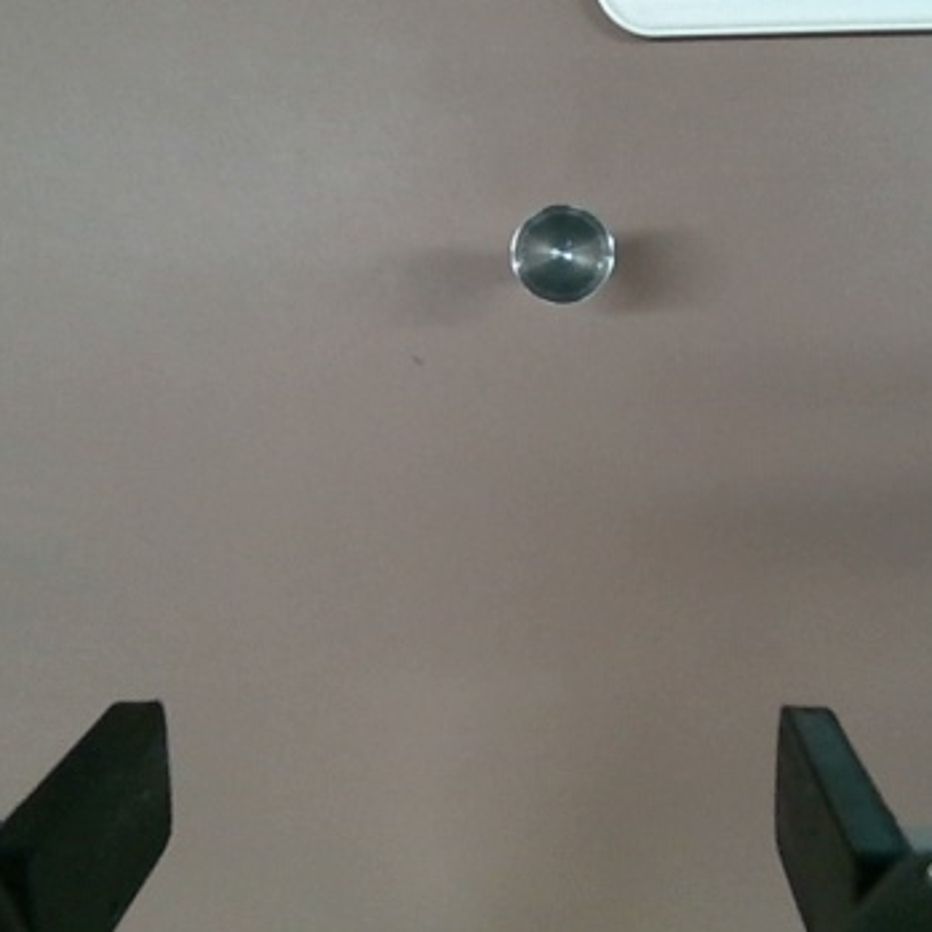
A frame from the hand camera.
Input: What's the minimum gripper opening that fits around the jigger (mm)? Roughly is fine. Number only.
Output: 58
